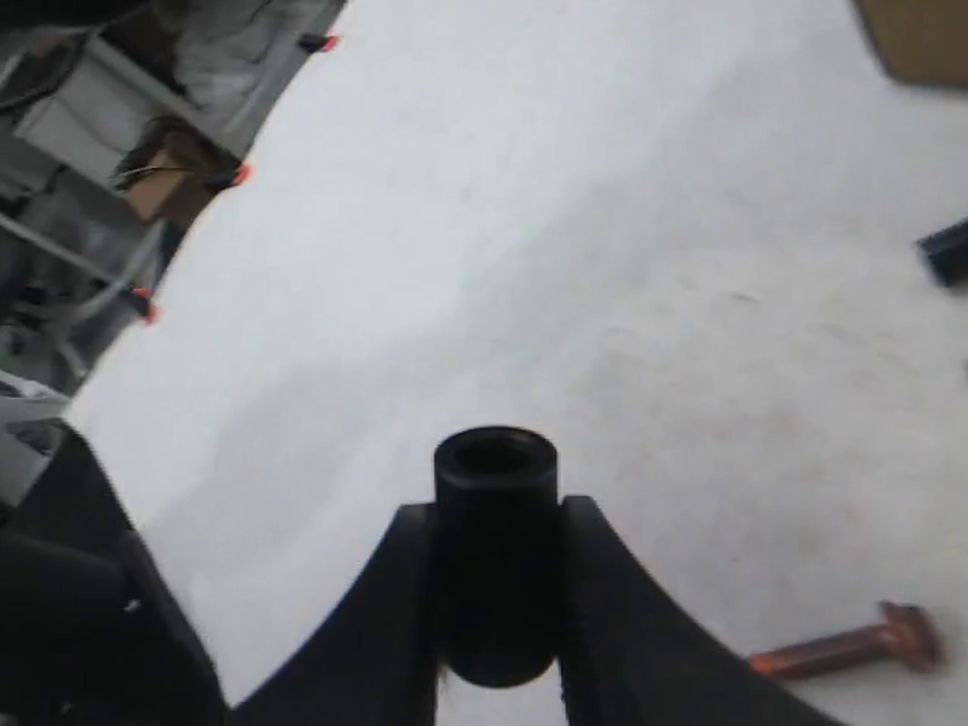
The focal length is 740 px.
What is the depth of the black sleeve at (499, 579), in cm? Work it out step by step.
Physical size ~ 3.7 cm
Endpoints: (496, 426), (502, 687)
Size in the image = sqrt((502 - 496)**2 + (687 - 426)**2) = 261 px
Depth = focal length * physical size / size in the image = 740 * 3.7 / 261 = 10.5 cm
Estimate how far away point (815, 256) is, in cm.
32.5
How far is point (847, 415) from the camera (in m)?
0.282
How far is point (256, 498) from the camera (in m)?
0.474
